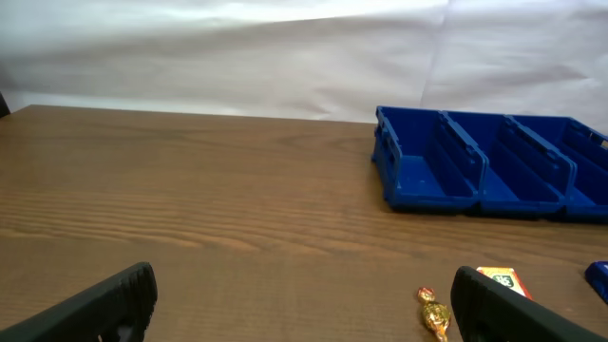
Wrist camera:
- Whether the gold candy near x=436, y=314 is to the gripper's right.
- Yes
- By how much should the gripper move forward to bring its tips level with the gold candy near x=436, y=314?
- I'd say 12 centimeters.
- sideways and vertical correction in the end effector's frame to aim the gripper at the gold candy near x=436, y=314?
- Shift 11 centimeters right and 15 centimeters down.
